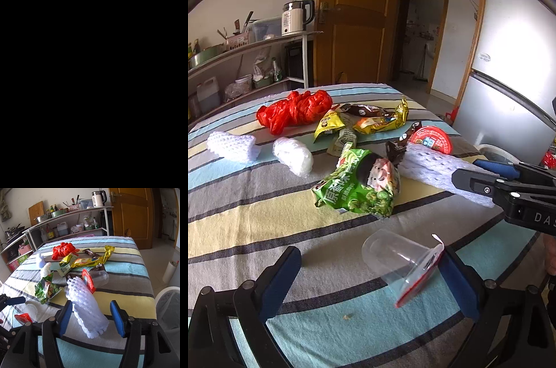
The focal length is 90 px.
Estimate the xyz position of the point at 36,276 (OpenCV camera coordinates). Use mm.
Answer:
(-177, -7, 245)

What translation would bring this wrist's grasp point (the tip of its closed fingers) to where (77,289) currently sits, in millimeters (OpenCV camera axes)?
(-22, -23, 6)

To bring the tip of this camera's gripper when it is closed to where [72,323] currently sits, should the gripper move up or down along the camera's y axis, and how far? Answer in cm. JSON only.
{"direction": "down", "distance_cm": 3.2}

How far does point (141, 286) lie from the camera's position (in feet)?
0.50

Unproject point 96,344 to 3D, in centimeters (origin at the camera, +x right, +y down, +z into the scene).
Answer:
(0.9, 9.2, 9.2)

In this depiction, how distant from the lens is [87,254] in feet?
0.93

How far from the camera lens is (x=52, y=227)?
112.2 centimetres

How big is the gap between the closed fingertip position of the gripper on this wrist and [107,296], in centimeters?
3.9

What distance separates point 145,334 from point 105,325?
53 millimetres

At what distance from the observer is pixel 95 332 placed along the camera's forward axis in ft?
0.30

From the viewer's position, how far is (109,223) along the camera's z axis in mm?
1039

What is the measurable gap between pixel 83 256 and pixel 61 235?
3.859 ft

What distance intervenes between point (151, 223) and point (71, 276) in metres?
1.63

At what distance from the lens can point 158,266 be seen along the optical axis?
0.91 metres

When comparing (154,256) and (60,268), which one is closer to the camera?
(60,268)

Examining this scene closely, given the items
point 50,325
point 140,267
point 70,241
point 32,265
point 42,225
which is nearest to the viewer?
point 50,325

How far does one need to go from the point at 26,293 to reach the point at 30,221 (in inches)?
60.33

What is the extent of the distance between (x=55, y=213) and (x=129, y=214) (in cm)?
101.4

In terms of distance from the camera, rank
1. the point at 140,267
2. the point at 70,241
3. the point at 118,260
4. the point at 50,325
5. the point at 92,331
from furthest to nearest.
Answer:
the point at 70,241
the point at 118,260
the point at 140,267
the point at 92,331
the point at 50,325

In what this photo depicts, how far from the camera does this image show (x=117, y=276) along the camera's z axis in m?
0.19

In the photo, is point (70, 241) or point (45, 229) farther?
point (45, 229)

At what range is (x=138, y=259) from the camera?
0.22m

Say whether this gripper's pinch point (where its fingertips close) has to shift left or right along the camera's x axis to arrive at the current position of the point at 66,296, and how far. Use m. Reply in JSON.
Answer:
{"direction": "left", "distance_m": 0.044}

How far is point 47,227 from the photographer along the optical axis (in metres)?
1.03

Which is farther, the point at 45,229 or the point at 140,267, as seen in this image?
the point at 45,229

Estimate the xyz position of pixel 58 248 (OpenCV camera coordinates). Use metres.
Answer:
(-0.112, -0.105, 0.278)

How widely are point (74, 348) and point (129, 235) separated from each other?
4.696ft
